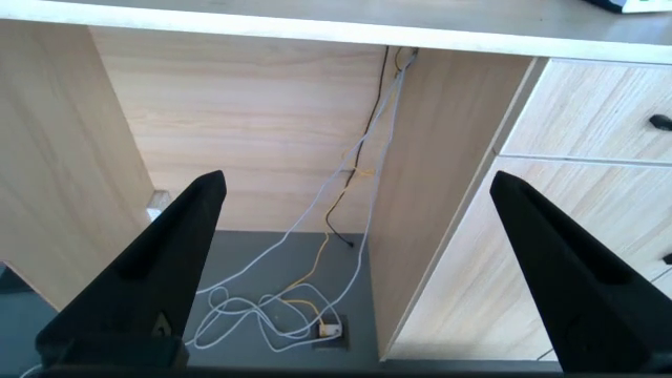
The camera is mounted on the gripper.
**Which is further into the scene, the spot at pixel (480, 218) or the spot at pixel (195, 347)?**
the spot at pixel (195, 347)

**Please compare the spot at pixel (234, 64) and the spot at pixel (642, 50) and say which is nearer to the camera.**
the spot at pixel (642, 50)

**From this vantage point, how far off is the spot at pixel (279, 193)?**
48.7 in

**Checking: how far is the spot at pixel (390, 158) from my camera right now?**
40.5 in

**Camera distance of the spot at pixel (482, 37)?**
11.7 in

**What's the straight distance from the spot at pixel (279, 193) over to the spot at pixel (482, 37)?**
39.4 in

